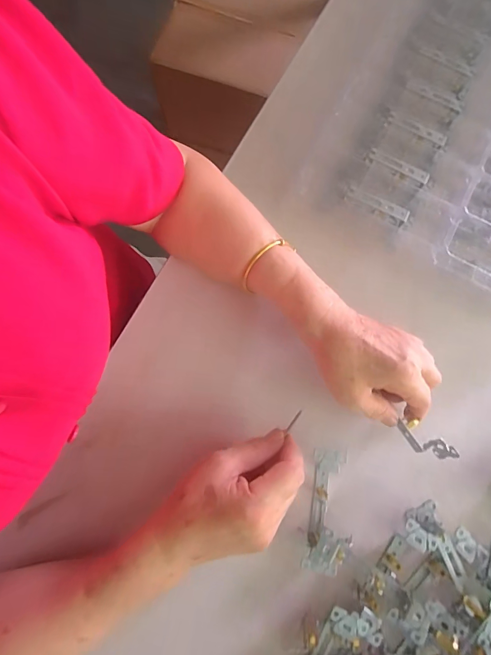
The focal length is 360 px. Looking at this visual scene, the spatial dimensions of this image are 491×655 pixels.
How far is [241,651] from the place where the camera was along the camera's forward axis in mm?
364

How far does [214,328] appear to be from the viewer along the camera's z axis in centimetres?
40.7

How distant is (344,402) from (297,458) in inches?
2.50

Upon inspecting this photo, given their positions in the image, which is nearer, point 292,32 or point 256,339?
point 256,339

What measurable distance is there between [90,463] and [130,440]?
48 mm

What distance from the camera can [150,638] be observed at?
36.2cm

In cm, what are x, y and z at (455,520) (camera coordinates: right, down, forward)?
(20.8, 19.0, 37.8)

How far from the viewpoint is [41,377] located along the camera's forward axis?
23.9cm

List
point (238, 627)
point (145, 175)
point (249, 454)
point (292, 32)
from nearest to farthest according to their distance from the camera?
1. point (145, 175)
2. point (249, 454)
3. point (238, 627)
4. point (292, 32)

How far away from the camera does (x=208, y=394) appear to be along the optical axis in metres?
0.391

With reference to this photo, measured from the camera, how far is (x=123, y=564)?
29.9 centimetres

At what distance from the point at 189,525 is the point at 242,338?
7.25 inches

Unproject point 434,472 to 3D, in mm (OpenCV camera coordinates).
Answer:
(195, 149, 390)

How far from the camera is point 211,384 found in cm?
39.5

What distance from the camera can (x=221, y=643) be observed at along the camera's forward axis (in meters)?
0.367

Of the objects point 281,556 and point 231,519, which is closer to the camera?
point 231,519

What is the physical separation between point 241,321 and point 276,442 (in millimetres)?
134

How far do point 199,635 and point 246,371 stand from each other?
0.252 m

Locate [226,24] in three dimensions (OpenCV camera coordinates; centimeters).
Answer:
(-4.5, -70.5, 78.8)

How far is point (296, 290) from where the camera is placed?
331 mm

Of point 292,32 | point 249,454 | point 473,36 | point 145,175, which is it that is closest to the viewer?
point 145,175

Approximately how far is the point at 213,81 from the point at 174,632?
3.021 feet

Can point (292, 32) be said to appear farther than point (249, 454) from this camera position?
Yes
